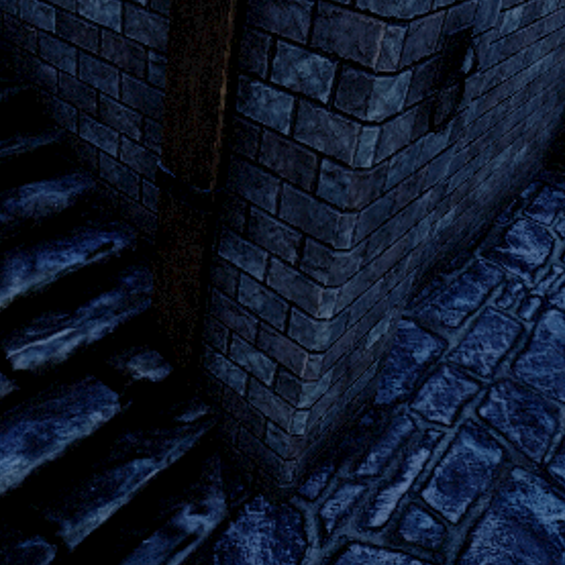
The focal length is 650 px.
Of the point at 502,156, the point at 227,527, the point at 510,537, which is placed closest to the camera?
the point at 227,527

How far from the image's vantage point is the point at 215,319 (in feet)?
10.9

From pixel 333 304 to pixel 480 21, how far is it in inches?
51.4

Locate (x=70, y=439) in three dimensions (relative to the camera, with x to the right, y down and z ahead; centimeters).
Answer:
(-101, 71, 316)

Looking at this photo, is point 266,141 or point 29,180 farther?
point 29,180

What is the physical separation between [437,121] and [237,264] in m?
1.08

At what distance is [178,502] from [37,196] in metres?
1.76

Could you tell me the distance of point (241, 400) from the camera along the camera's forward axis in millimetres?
3480

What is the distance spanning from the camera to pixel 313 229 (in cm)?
264

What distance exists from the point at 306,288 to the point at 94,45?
1743mm

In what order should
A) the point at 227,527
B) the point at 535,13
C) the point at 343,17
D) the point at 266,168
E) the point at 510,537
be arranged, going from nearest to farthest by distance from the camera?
1. the point at 343,17
2. the point at 266,168
3. the point at 227,527
4. the point at 510,537
5. the point at 535,13

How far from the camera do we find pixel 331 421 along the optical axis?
367 cm

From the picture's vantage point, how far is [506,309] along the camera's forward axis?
5274 millimetres

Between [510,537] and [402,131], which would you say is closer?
[402,131]

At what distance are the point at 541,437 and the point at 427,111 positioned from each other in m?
2.58

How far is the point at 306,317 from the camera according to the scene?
2.90 meters

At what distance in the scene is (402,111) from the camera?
7.83 ft

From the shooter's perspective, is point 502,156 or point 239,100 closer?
point 239,100

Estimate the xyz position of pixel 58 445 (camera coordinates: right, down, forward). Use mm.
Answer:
(-1047, 729, 3110)

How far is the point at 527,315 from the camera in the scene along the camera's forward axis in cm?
526

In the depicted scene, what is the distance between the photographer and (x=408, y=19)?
2.05 m

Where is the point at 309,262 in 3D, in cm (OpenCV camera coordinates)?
(10, -10, 274)

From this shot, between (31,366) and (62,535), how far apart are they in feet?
2.48
